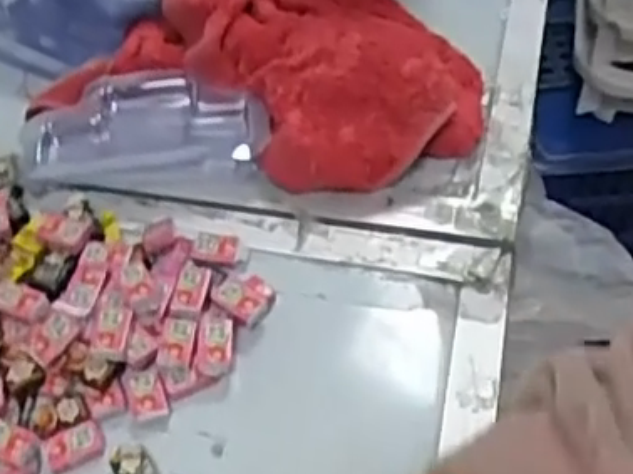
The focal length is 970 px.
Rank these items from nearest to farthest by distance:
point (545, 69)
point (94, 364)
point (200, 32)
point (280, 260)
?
point (94, 364) → point (280, 260) → point (200, 32) → point (545, 69)

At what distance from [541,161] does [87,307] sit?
51.8 cm

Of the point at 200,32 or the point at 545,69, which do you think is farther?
the point at 545,69

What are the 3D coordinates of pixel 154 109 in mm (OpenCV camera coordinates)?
(-97, -76, 575)

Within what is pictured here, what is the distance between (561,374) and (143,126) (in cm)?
31.7

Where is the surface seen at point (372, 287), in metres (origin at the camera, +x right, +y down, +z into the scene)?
(0.029, 0.026, 0.510)

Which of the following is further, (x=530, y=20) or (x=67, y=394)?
(x=530, y=20)

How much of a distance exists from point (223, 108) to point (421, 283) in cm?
16.0

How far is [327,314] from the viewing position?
19.77 inches

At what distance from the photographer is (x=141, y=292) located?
0.482 meters

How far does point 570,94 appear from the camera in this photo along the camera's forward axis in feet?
3.067

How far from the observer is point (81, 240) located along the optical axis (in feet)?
1.664

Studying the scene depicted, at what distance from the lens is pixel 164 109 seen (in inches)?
22.66

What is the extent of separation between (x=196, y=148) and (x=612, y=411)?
0.306m

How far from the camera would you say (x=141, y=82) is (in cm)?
57.1

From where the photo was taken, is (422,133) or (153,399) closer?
(153,399)

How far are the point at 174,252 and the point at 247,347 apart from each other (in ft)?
0.213

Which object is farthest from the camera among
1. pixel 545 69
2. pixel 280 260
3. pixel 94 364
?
pixel 545 69

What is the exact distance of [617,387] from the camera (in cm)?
34.5

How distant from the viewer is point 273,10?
59.2cm

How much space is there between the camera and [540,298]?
0.588 meters

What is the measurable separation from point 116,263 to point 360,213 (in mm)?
136

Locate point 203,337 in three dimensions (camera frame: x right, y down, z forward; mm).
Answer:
(-55, 49, 475)
